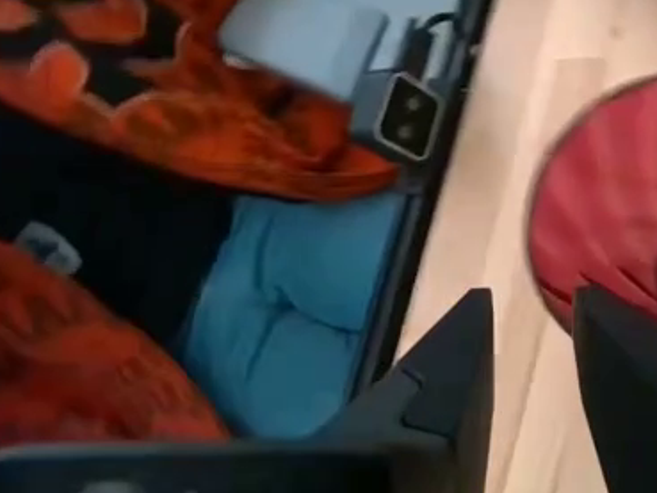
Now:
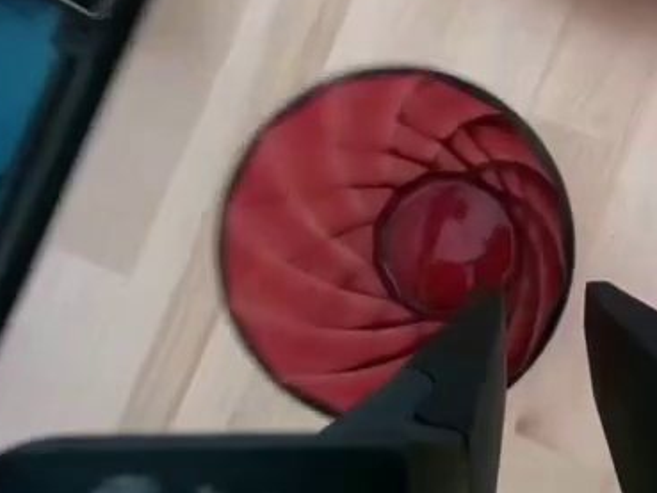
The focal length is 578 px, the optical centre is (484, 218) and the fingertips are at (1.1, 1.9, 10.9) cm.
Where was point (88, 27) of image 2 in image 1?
[418, 172]
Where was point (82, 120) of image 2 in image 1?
[419, 240]
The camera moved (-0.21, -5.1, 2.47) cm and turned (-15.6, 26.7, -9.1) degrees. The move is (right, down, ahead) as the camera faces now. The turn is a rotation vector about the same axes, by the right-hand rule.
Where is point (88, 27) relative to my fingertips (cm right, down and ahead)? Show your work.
Match in image 1: (418, 172)
Lens distortion: small
Corrected for the turn = (418, 172) rotated by (15.6, -26.7, 9.1) degrees = (114, -61)
Disparity in y = -61 - 27 = -88 px
Pixels from centre = -61 - 218 = -279 px
Depth = (focal length × move down - pixels from centre × move ahead) / disparity = (578 × (-5.1) - (-279) × 2.47) / (-88) = (-2947.8 - (-689.13)) / (-88) = -2258.67 / (-88) = 25.7 cm
Right of the camera ≈ -17.9 cm
Down from the camera ≈ -8.6 cm
Offset = (right, down, depth) - fingertips = (-17.9, -8.6, 25.7) - (1.1, 1.9, 10.9) = (-19.0, -10.5, 14.8) cm
Between the fingers? no
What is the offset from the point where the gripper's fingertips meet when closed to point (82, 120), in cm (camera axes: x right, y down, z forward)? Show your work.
Match in image 1: (419, 240)
Lens distortion: small
Corrected for the turn = (419, 240) rotated by (15.6, -26.7, 9.1) degrees = (109, 28)
Disparity in y = 28 - 120 = -92 px
Pixels from centre = 28 - 218 = -190 px
Depth = (focal length × move down - pixels from centre × move ahead) / disparity = (578 × (-5.1) - (-190) × 2.47) / (-92) = (-2947.8 - (-469.3)) / (-92) = -2478.5 / (-92) = 26.9 cm
Right of the camera ≈ -18.9 cm
Down from the camera ≈ -4.7 cm
Offset = (right, down, depth) - fingertips = (-18.9, -4.7, 26.9) - (1.1, 1.9, 10.9) = (-20.0, -6.6, 16.0) cm
Between the fingers? no
